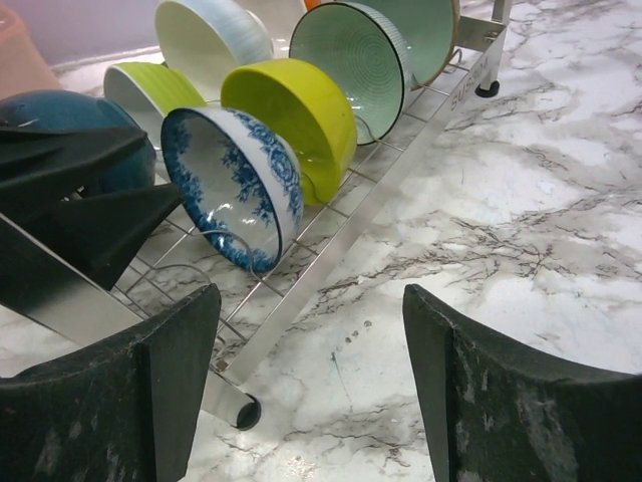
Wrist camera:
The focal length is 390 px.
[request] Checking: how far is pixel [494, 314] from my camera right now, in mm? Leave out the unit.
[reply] 282
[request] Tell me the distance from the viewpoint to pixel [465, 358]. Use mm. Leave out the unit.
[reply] 83
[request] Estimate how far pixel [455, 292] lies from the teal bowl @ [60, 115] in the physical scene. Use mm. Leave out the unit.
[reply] 300
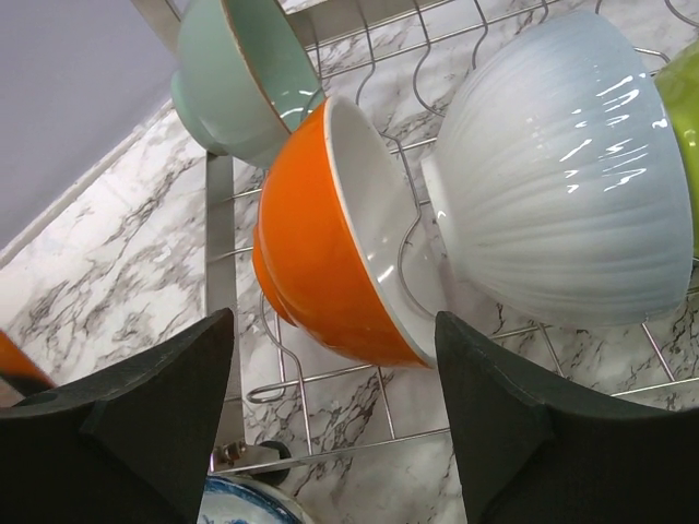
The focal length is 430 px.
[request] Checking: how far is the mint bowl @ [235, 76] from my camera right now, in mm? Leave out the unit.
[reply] 197
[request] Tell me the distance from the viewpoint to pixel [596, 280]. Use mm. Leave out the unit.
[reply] 126
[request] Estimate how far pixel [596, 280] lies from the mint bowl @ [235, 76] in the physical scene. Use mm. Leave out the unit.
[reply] 172
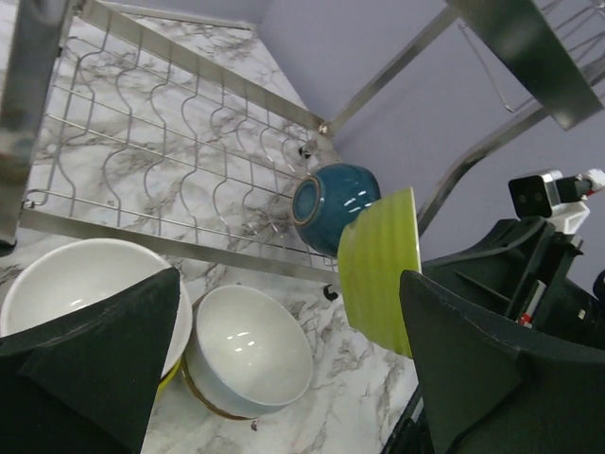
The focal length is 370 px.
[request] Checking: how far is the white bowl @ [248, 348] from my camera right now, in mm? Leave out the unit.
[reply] 357
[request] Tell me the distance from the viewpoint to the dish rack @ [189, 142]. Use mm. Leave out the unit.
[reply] 505
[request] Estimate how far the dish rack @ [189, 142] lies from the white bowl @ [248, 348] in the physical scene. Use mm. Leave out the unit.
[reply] 296
